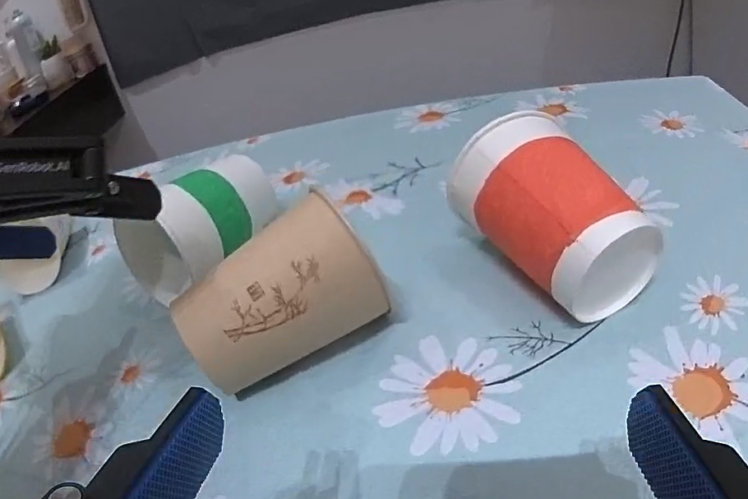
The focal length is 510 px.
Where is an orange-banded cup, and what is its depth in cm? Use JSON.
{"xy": [523, 183], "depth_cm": 21.9}
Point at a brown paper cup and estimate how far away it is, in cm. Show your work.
Location: (303, 284)
Edge pixels: (239, 248), (314, 350)
Apparent size = sqrt((314 - 239)^2 + (350 - 248)^2) = 127 px
Actual size: about 5.5 cm
Distance = focal length * actual size / apparent size = 510 * 5.5 / 127 = 22.1 cm
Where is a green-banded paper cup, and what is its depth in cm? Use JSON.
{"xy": [212, 210], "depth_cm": 27.0}
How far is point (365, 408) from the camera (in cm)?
20.6
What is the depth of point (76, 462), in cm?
19.7
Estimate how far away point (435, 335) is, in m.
0.23
